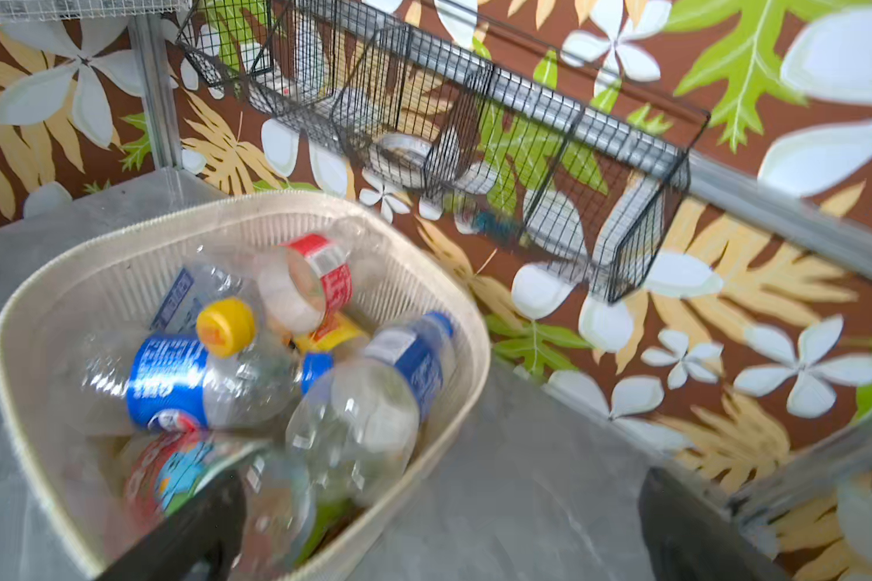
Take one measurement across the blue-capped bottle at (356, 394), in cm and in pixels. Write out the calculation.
Physical size: about 5.8 cm
Edge pixels: (321, 377), (419, 426)
Size in pixels = sqrt((419 - 321)^2 + (426 - 377)^2) = 110 px
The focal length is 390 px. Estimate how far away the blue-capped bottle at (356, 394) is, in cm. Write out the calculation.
Depth = focal length * physical size / size in pixels = 390 * 5.8 / 110 = 20.6 cm
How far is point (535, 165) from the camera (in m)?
0.516
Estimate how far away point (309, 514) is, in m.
0.192
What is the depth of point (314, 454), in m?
0.192
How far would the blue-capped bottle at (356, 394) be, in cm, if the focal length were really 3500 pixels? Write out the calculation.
Depth = focal length * physical size / size in pixels = 3500 * 5.8 / 110 = 184.5 cm
